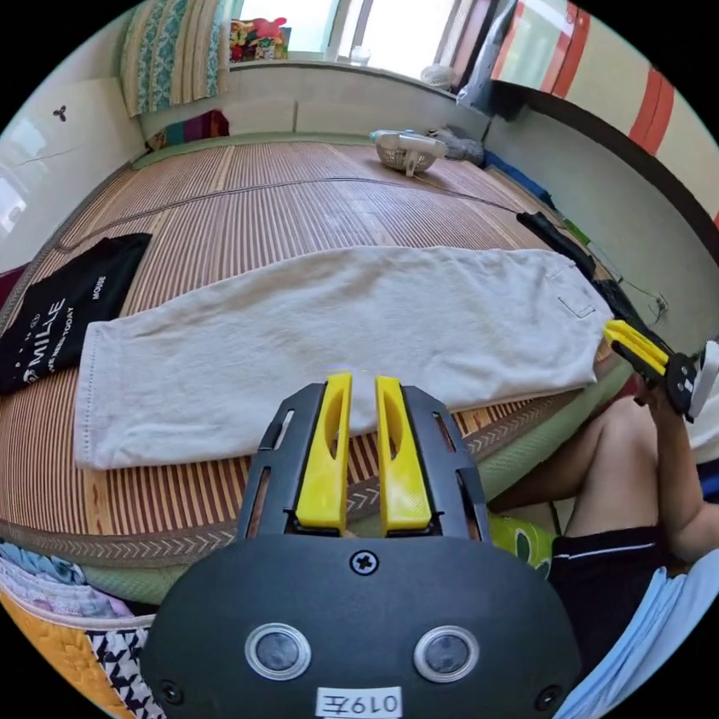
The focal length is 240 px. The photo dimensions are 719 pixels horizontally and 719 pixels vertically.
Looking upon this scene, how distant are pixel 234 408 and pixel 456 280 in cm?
42.2

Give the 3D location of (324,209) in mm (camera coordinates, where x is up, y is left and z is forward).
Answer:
(363, 84, 520)

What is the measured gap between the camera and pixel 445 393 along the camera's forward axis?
0.313 metres

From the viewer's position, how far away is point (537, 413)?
1.155 feet

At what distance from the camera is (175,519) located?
178 millimetres

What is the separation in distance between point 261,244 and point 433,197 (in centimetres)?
66.1

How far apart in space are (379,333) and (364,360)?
50 mm

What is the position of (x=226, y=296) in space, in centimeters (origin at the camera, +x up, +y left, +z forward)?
(9.1, 18.8, 30.5)

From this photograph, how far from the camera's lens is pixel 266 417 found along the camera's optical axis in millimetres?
251

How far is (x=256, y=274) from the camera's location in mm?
323

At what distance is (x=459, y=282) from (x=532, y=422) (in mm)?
287

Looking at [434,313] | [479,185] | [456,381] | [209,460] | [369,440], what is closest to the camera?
[209,460]

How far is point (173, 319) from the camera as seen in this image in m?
0.272

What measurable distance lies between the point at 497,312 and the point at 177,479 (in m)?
0.563

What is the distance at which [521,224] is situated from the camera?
2.748ft

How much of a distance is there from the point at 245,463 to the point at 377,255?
0.368m

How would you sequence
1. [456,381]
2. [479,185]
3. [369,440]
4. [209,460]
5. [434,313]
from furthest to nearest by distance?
[479,185] > [434,313] > [456,381] > [369,440] > [209,460]

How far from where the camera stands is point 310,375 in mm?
286

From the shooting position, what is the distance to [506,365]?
1.190 ft

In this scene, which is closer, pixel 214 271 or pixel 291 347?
pixel 291 347

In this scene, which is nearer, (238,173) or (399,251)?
(399,251)

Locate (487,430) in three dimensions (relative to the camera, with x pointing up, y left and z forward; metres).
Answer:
(-0.104, -0.193, 0.322)

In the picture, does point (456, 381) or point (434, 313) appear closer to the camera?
point (456, 381)
